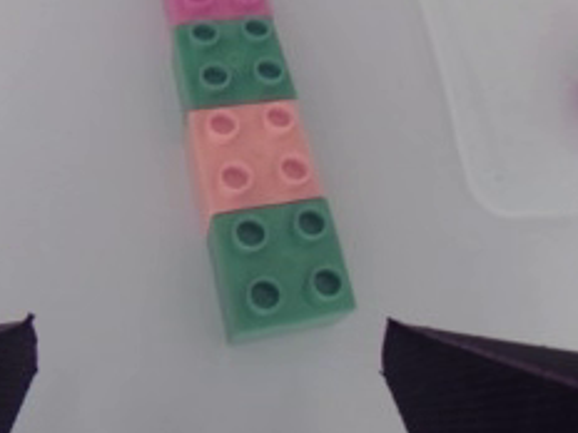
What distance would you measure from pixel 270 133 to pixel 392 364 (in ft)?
0.249

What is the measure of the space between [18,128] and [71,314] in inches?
2.47

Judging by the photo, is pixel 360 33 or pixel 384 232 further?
pixel 360 33

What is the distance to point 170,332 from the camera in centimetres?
15.0

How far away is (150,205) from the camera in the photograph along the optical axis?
0.532 ft

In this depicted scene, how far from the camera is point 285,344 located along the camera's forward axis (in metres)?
0.156

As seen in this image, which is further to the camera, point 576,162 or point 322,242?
point 576,162

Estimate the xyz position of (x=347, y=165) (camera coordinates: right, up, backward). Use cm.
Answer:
(1.9, 1.6, -18.1)

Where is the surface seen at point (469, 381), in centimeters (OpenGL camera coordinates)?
(2.7, -2.4, -7.7)

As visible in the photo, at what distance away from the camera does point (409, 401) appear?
0.316 feet

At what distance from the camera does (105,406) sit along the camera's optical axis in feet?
0.456

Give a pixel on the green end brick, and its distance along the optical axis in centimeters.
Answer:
(282,265), 14.3 centimeters

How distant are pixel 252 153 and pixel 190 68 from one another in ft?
0.107

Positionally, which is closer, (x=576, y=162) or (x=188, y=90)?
(x=188, y=90)

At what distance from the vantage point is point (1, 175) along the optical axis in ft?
0.509

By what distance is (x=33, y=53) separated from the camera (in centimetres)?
17.3

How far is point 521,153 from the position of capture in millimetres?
199

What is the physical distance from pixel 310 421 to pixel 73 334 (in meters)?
0.069
